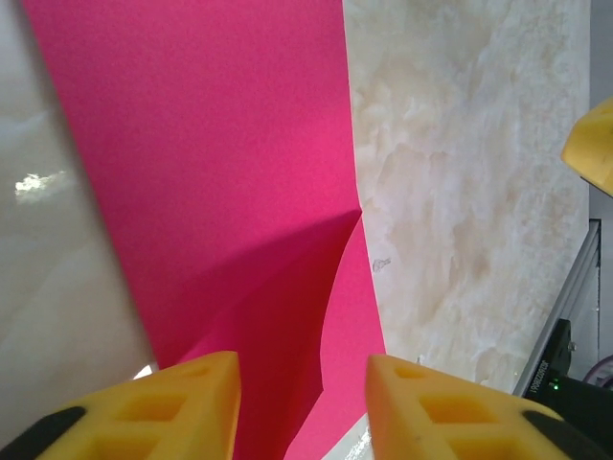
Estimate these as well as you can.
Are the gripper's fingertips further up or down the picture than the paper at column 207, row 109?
down
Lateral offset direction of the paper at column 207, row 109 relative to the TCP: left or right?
left
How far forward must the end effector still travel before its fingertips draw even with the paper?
3.9 centimeters
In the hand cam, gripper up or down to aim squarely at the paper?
up
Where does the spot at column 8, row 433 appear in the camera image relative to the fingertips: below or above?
below
